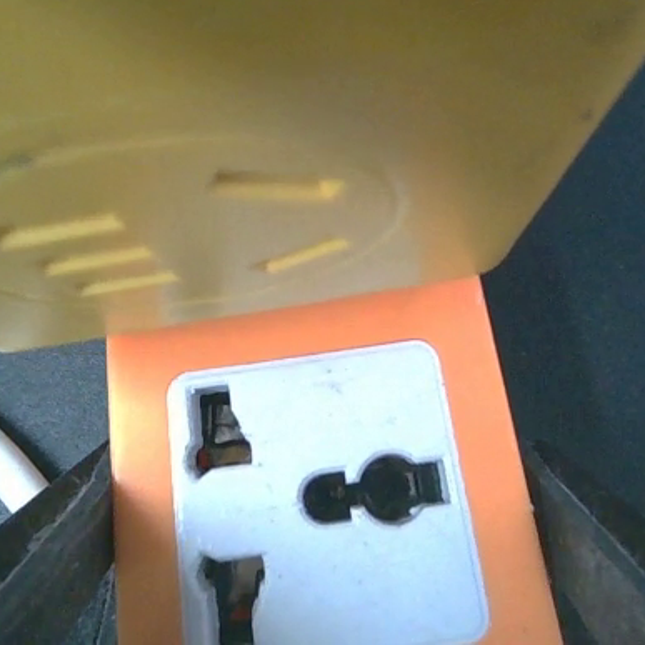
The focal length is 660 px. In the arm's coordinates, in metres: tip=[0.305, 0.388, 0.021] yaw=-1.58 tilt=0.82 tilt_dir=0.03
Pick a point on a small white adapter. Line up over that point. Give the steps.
Small white adapter: at (315, 465)
Spot straight below the gripper: (330, 474)
Gap right in the picture ~ -0.001 m
Gap up in the picture ~ 0.001 m
Picture right, in the arm's axes = (cos(yaw), sin(yaw)) = (cos(-1.58), sin(-1.58)) = (-0.009, -1.000)
Picture up, in the arm's axes = (-sin(yaw), cos(yaw)) = (1.000, -0.009)
Move = gap right * picture right + gap up * picture up = -0.001 * (-0.009, -1.000) + 0.001 * (1.000, -0.009) = (0.001, 0.001) m
Target = tip + move = (0.305, 0.388) + (0.001, 0.001) = (0.306, 0.389) m
Length of the move = sqrt(0.001**2 + 0.001**2) = 0.001 m
Already lined up (within 0.02 m)? 0.001 < 0.02, so yes
